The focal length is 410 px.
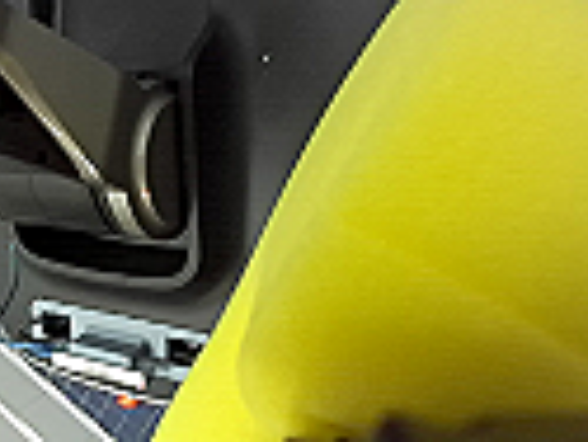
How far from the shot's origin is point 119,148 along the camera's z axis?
0.871ft

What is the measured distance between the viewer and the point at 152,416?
2.914ft

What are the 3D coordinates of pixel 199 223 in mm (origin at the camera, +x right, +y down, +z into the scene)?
(-77, 2, 332)

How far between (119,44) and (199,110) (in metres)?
0.149

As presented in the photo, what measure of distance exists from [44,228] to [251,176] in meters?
0.240

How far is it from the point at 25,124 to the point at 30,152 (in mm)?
16

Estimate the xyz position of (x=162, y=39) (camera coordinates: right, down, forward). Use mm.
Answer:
(-124, -170, 379)

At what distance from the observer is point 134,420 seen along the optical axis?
2.984 feet

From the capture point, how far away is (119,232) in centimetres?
29.9

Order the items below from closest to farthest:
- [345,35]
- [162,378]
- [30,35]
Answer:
[30,35] < [345,35] < [162,378]

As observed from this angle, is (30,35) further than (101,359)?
No

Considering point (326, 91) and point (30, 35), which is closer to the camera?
point (30, 35)

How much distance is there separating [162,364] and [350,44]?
32.6cm

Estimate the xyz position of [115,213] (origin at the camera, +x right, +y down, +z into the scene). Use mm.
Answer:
(-127, -5, 284)

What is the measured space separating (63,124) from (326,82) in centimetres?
18.8

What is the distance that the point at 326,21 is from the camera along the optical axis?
1.022 ft

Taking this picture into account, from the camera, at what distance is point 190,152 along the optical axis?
0.315 m

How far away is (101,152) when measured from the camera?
0.254 meters

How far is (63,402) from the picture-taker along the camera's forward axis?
95.4cm

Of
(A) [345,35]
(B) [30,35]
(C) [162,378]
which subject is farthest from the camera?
(C) [162,378]

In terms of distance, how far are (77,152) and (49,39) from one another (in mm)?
64

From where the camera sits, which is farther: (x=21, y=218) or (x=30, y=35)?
(x=21, y=218)

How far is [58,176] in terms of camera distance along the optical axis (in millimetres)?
255
